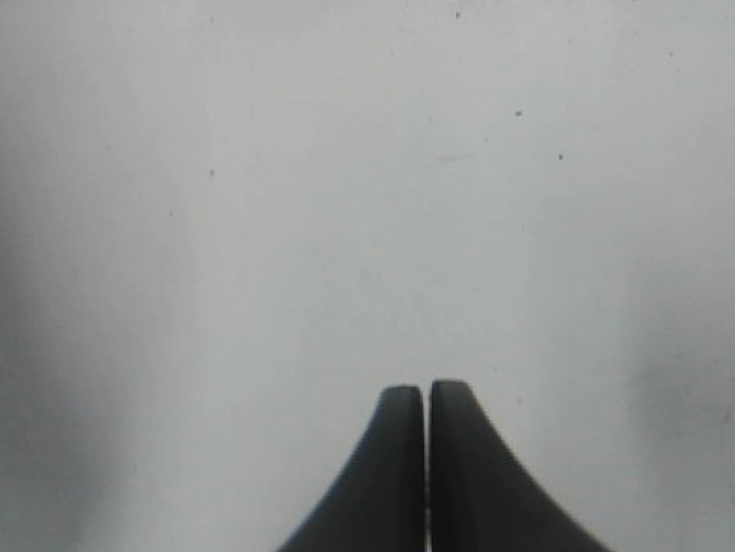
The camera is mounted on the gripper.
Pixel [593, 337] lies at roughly 227 millimetres from the camera.
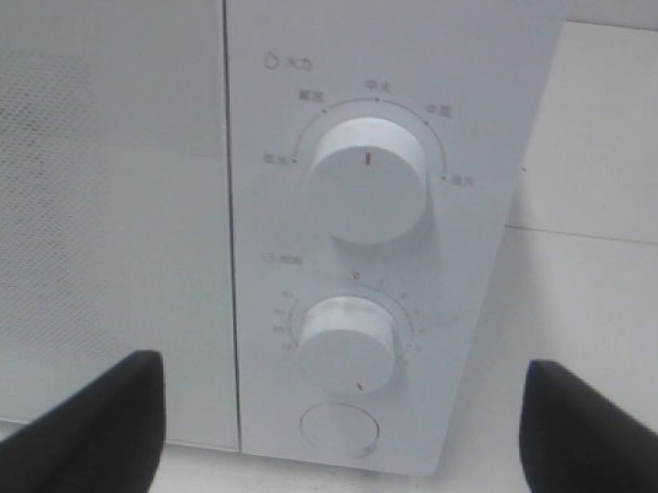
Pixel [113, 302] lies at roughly 245 millimetres from the camera.
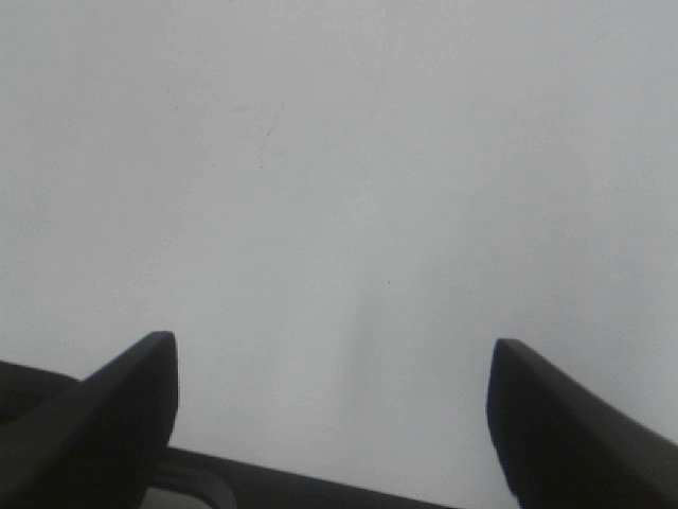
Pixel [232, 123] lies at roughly 324 millimetres from the camera.
